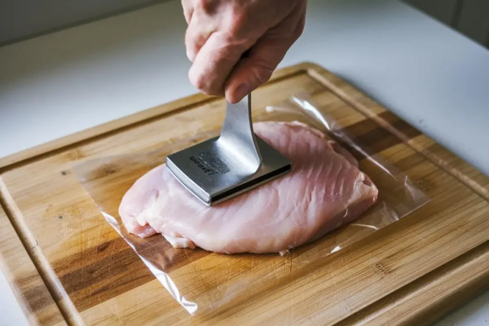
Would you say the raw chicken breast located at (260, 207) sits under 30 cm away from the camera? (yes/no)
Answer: no
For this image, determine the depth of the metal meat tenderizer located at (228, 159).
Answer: I'd estimate 69.8 cm.
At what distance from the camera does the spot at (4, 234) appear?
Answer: It's roughly 65.8 cm from the lens.
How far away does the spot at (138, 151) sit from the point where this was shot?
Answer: Looks like 74.3 cm.
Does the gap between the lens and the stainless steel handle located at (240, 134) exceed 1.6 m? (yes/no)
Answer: no
